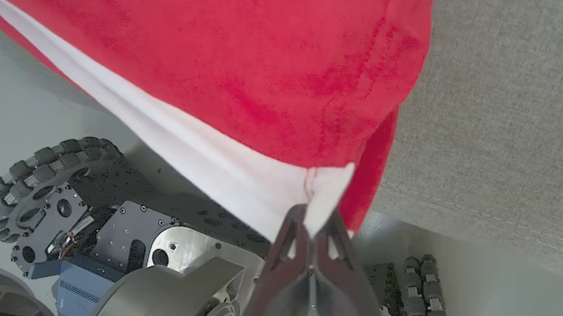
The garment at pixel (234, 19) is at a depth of 18.2cm.
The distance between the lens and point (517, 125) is 15.9cm.
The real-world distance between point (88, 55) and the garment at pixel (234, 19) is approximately 7.3cm.
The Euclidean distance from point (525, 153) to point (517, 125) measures 1.4cm.
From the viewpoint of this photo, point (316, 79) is 17.0cm away.
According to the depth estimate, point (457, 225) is 17.3cm from the camera.
